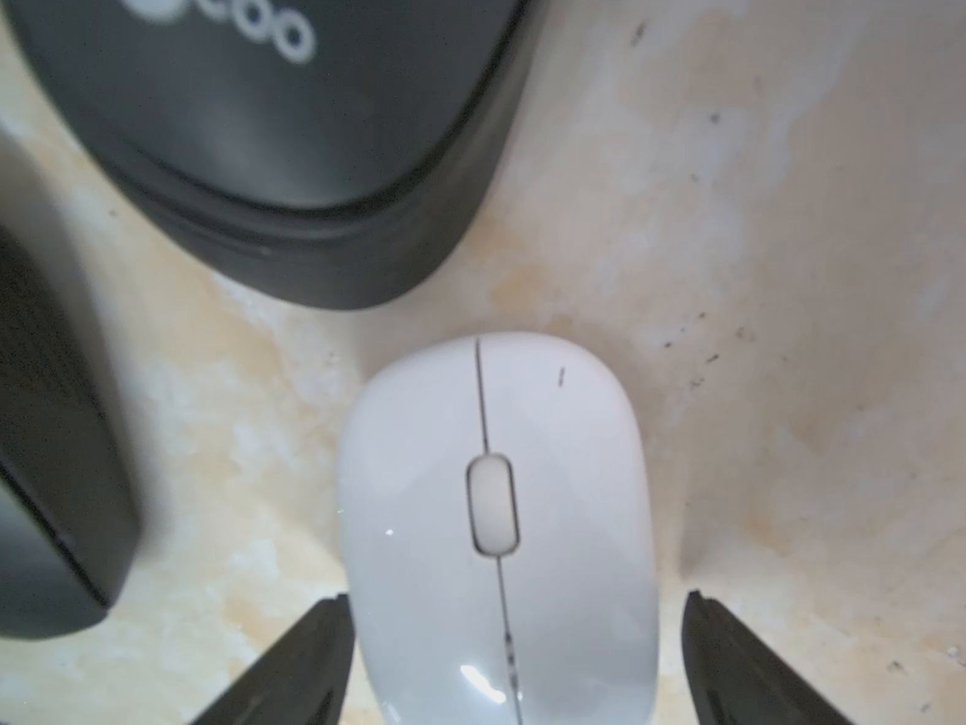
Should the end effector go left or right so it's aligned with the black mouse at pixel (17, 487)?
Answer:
Left, judging by the image.
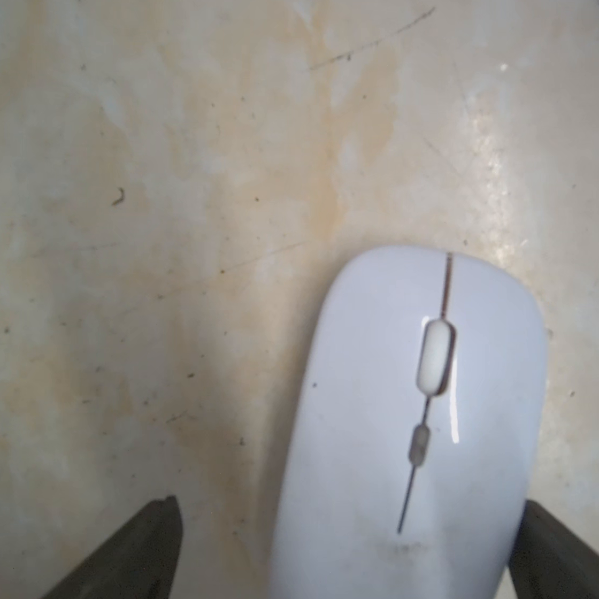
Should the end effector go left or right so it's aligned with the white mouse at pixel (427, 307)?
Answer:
Right, judging by the image.
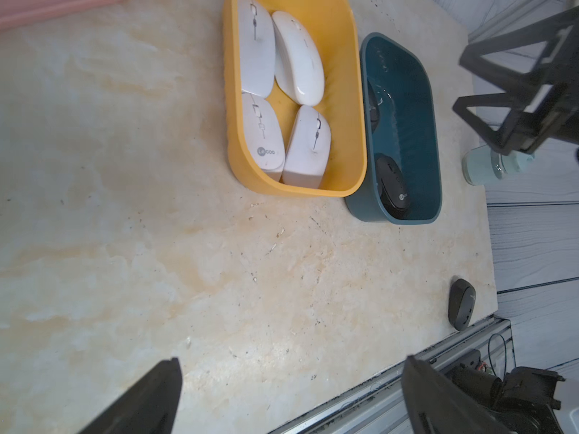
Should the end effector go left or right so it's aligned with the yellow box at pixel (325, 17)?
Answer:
Right, judging by the image.
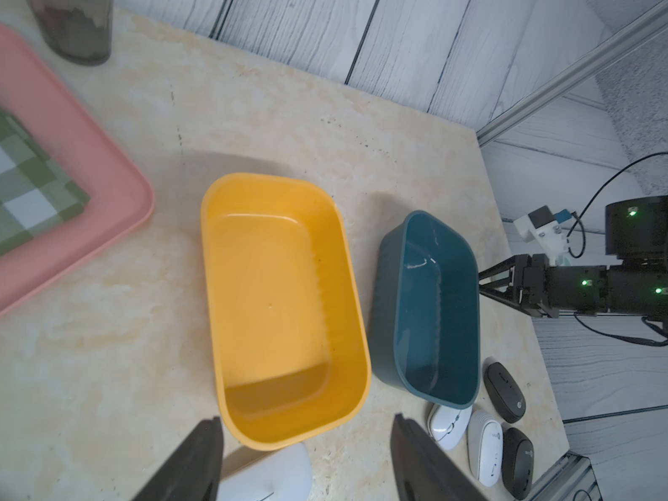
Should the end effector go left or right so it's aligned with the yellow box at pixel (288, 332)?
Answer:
Left, judging by the image.
